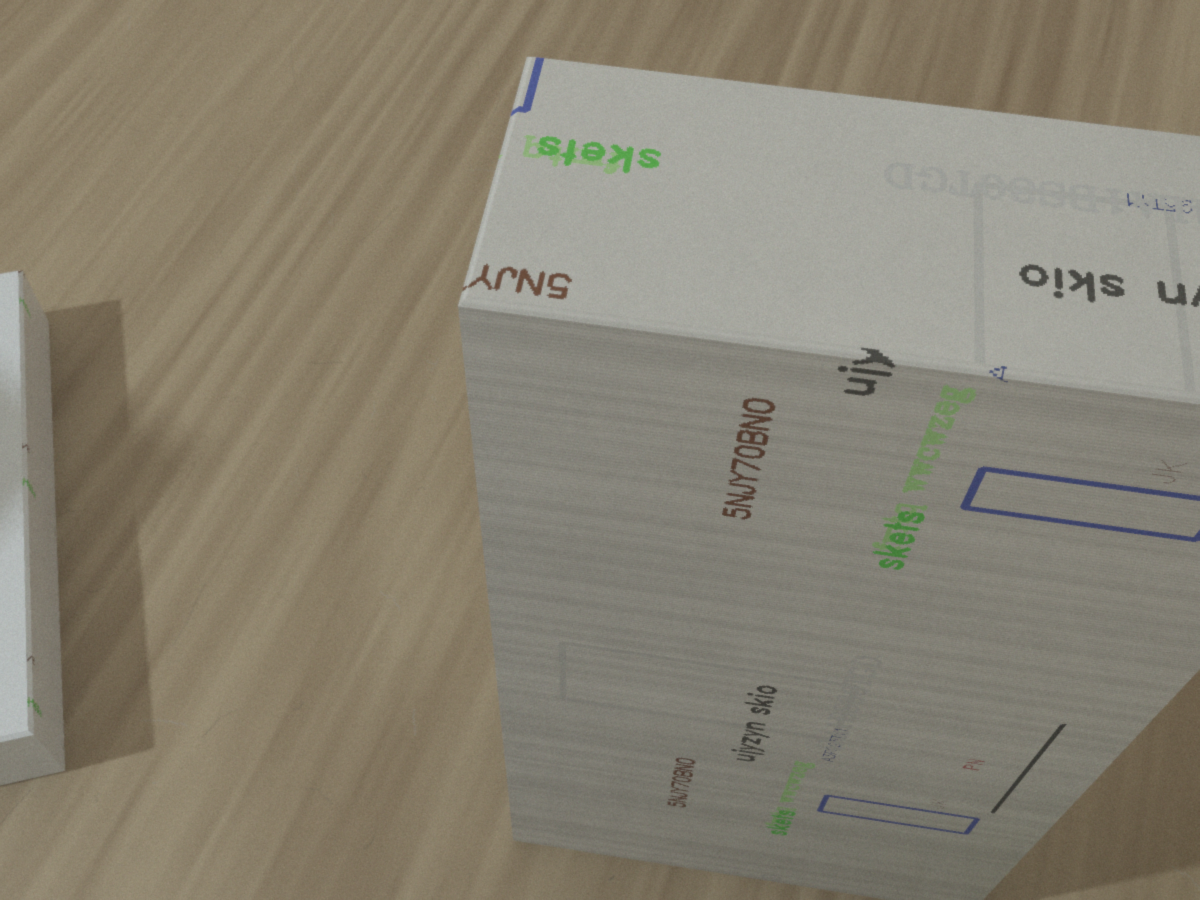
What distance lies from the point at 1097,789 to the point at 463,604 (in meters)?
0.137

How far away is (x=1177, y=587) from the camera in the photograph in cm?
14.9

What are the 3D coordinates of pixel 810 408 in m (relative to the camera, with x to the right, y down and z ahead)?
(0.021, -0.004, 0.132)

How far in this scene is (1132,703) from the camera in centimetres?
17.4

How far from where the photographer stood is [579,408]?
5.43 inches

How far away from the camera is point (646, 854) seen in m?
0.256

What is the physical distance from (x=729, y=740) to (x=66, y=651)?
0.508ft

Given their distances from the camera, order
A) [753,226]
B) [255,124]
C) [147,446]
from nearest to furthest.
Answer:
[753,226] → [147,446] → [255,124]

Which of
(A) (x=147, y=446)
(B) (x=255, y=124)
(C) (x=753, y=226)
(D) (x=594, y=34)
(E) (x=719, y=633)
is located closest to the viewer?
(C) (x=753, y=226)

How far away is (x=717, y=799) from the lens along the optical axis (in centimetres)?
22.6

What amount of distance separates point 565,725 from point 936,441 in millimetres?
96

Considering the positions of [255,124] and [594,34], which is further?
[594,34]

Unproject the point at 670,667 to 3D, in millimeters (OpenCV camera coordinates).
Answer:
(10, 30, 186)

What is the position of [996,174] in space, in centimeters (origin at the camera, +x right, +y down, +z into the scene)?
(4.1, -2.8, 13.7)

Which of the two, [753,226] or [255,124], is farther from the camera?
[255,124]

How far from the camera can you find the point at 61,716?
273 mm

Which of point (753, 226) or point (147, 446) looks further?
point (147, 446)

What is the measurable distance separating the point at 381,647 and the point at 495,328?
0.169 m

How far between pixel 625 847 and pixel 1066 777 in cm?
9.1

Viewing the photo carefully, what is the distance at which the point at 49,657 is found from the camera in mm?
273

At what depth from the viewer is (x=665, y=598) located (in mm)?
169

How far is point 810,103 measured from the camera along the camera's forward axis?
0.143 m
